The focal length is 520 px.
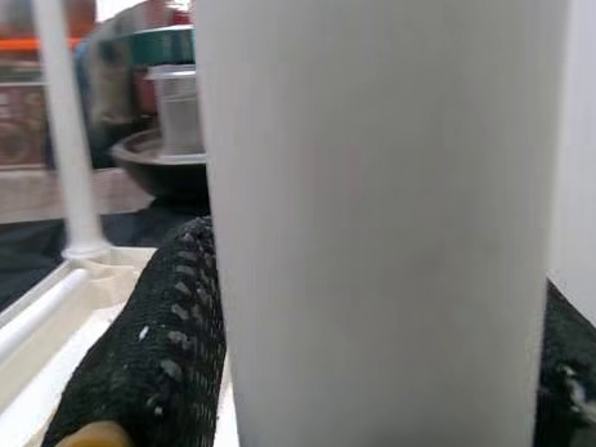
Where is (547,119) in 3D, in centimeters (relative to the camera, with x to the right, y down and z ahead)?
(2.6, -1.1, 5.4)

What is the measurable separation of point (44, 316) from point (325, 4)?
52.1 cm

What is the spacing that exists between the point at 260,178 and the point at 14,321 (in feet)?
1.629

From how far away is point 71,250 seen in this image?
611mm

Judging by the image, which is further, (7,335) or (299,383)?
(7,335)

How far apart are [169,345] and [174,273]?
1.2cm

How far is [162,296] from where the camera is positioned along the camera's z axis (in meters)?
0.068

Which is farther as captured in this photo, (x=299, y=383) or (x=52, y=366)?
(x=52, y=366)

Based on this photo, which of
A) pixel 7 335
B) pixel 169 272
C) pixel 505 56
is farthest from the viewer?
pixel 7 335

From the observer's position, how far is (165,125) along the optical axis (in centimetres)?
80.1

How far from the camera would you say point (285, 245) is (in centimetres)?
5.6

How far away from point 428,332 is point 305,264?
0.048 feet

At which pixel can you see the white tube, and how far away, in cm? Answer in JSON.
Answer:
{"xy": [381, 209], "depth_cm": 5.4}

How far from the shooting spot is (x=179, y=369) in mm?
63

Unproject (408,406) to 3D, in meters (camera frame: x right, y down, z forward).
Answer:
(0.012, 0.019, 0.056)

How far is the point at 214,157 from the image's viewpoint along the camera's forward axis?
2.35 inches

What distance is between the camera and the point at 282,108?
0.176 feet

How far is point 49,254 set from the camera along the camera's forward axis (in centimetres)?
68.1
